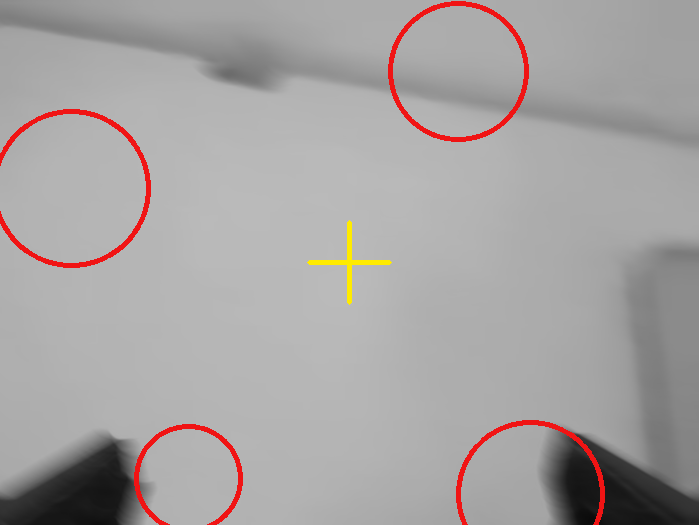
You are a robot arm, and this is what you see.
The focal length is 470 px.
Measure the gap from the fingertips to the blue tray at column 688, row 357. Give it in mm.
296
